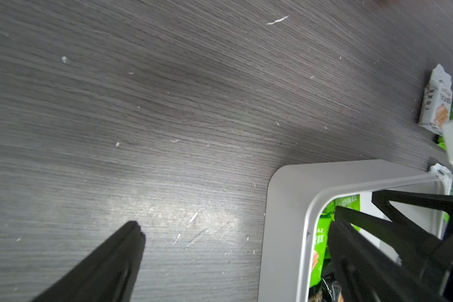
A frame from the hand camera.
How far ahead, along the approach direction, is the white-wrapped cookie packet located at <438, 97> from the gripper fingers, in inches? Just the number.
7.4
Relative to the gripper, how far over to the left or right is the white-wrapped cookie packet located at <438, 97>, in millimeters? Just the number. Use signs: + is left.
-279
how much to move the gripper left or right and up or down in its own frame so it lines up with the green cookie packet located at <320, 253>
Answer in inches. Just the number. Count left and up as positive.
-3.3, -3.7
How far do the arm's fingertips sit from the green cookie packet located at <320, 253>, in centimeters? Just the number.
13.3
